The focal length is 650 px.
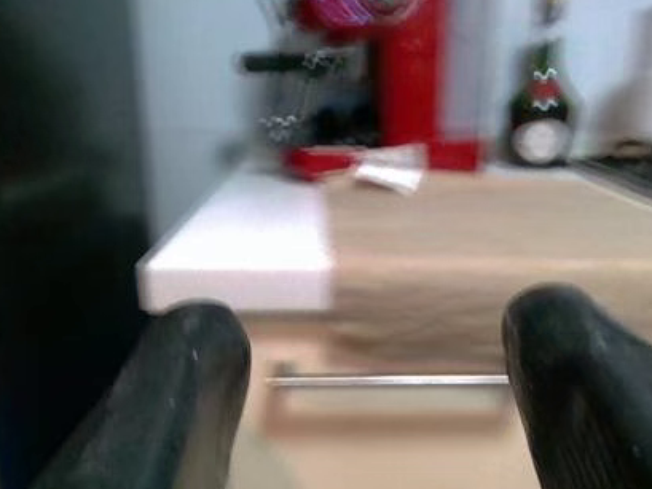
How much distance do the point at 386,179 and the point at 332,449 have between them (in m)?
0.339

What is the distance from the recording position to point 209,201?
0.701m

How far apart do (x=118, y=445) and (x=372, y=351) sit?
0.455 m

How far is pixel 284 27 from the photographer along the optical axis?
2.827 feet

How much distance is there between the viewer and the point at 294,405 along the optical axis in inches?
20.79

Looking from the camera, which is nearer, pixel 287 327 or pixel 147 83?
pixel 287 327

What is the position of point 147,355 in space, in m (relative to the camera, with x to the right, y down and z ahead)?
(-0.022, 0.014, 0.079)

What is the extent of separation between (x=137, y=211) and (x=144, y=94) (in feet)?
0.586

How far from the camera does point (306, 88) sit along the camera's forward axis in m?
0.830

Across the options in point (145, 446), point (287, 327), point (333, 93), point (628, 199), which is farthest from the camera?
point (333, 93)

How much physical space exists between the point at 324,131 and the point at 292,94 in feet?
0.233

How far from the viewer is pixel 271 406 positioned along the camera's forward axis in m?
0.528

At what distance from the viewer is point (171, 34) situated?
94.1 centimetres

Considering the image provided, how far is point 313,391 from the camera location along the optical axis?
1.721 ft

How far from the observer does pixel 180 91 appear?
96.5cm

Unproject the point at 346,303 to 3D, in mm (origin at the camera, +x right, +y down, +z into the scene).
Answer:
(15, 44, 487)

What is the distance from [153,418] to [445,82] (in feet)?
2.545

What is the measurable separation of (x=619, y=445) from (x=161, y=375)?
50 mm

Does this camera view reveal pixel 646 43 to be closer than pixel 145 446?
No

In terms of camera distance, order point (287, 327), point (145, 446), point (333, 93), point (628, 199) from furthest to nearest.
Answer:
point (333, 93) → point (628, 199) → point (287, 327) → point (145, 446)

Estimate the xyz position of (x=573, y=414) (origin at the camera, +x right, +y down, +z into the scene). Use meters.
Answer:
(0.029, 0.020, 0.077)

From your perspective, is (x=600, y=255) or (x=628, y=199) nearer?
(x=600, y=255)

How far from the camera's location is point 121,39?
861mm
